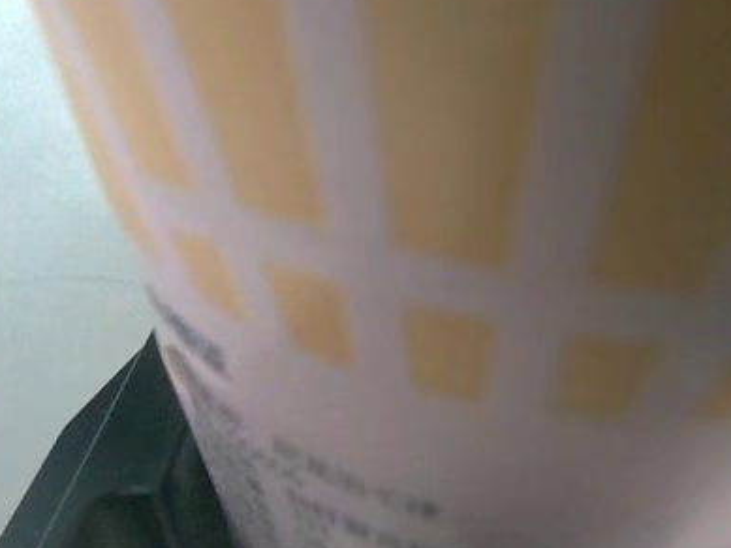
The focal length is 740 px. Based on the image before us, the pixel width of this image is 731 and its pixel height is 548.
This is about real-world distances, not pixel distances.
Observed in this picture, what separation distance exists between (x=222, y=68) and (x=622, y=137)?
2.4cm

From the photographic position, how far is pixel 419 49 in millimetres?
40

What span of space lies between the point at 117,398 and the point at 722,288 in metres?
0.052

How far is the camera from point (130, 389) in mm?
70

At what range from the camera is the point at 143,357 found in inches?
2.90

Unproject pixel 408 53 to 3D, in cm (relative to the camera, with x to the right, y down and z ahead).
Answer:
(0.2, -1.2, 4.0)

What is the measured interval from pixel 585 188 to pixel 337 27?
0.66 inches

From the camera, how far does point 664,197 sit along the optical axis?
0.041m

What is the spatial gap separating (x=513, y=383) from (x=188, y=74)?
0.029m

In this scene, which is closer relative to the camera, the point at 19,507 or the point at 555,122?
the point at 555,122

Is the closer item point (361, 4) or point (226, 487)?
point (361, 4)

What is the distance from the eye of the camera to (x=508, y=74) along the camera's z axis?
3.9cm

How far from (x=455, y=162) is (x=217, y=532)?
4.2 cm

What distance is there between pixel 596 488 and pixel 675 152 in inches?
1.08

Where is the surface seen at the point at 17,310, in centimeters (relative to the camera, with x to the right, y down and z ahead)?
(-6.3, 0.6, 14.4)

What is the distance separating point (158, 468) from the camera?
0.062m

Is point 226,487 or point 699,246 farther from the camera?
point 226,487

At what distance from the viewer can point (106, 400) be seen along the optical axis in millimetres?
70

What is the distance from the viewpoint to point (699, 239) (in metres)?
0.042

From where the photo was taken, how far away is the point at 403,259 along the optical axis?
48 millimetres

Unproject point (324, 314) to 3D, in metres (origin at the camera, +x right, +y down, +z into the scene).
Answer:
(-0.003, 0.003, 0.053)
